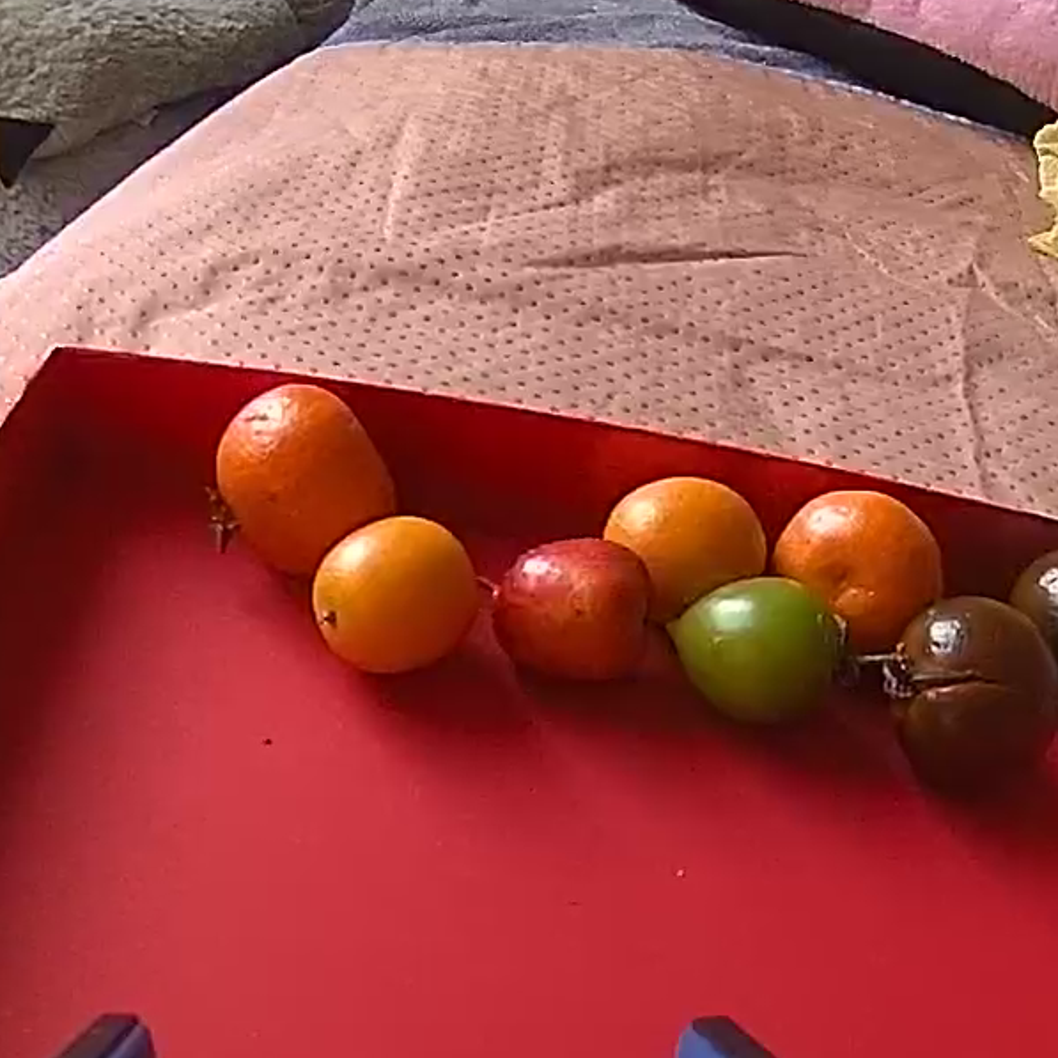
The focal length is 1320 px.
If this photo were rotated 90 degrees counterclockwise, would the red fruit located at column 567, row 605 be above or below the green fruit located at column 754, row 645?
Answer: below
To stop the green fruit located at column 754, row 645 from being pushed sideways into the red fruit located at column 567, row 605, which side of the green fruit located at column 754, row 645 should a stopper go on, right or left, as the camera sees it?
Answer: left
